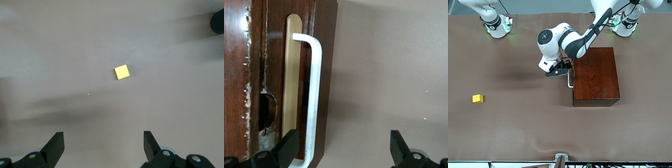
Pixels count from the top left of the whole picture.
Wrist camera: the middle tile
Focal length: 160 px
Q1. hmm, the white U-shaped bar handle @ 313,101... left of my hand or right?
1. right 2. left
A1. 2.

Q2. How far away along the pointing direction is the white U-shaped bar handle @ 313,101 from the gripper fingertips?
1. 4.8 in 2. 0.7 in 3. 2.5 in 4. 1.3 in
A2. 2.

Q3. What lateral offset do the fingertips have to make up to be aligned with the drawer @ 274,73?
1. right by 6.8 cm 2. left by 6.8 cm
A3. 2.

